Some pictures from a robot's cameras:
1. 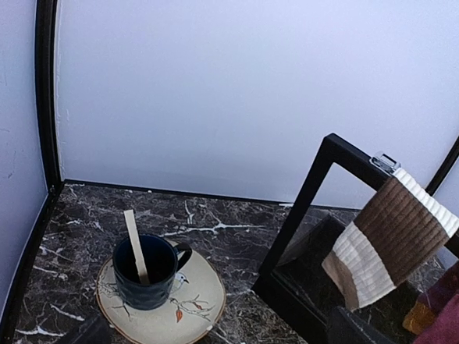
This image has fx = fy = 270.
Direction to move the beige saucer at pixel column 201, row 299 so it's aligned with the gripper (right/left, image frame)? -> right
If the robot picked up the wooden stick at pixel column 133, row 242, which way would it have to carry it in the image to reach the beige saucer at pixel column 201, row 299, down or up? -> down
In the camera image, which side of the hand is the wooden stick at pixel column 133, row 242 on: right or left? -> left
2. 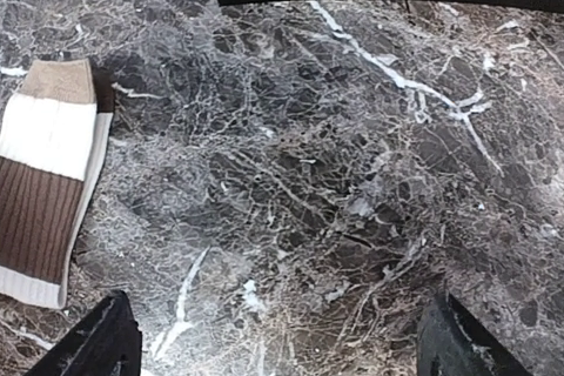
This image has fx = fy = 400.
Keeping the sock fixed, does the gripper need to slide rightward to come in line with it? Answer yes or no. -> No.
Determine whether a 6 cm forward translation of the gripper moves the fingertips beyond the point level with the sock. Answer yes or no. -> No.
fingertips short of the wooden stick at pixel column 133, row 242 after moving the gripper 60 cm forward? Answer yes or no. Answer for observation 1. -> No.
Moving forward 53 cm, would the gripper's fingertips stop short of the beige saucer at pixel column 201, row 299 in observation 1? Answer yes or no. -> No.
